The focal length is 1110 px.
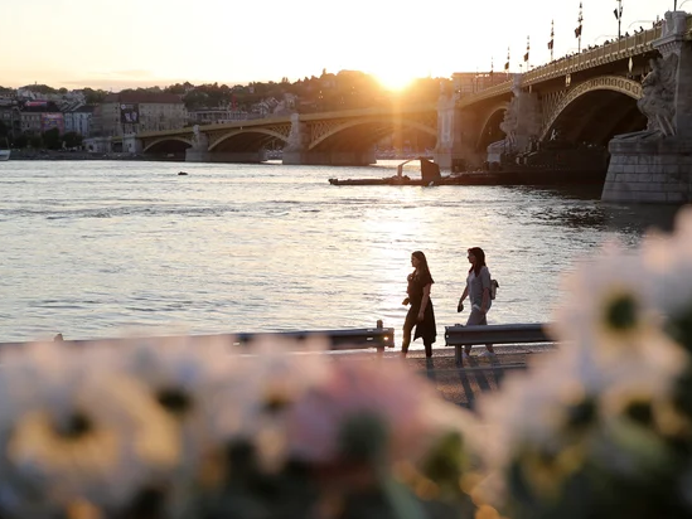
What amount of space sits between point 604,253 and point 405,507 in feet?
1.24

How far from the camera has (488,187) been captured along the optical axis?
202ft

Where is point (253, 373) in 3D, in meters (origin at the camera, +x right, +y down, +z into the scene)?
(-0.09, 0.11, 1.08)

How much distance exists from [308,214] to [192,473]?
131 ft

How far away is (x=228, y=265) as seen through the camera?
25.0 meters

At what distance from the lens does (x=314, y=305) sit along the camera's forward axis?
728 inches

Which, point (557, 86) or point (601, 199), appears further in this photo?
point (557, 86)

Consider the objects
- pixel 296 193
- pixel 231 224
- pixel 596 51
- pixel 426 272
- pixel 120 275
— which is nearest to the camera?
pixel 426 272

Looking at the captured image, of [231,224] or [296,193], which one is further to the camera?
[296,193]

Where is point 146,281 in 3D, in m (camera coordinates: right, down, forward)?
(-4.00, 0.44, 22.30)

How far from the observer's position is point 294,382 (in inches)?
42.2

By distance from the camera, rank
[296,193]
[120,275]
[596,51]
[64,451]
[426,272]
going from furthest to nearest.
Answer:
[296,193] → [596,51] → [120,275] → [426,272] → [64,451]

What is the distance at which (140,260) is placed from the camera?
26.1 meters

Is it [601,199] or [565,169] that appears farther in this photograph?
[565,169]

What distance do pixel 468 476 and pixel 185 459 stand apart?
0.99 ft

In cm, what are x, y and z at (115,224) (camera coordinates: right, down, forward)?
(-758, -114, 3652)

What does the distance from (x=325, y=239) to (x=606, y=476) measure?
2991 centimetres

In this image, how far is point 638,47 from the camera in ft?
138

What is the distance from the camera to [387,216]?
40353 mm

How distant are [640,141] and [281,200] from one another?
17.2 metres

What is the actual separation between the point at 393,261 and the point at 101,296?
26.3 ft

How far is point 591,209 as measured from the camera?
131 ft

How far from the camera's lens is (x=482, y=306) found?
410 inches
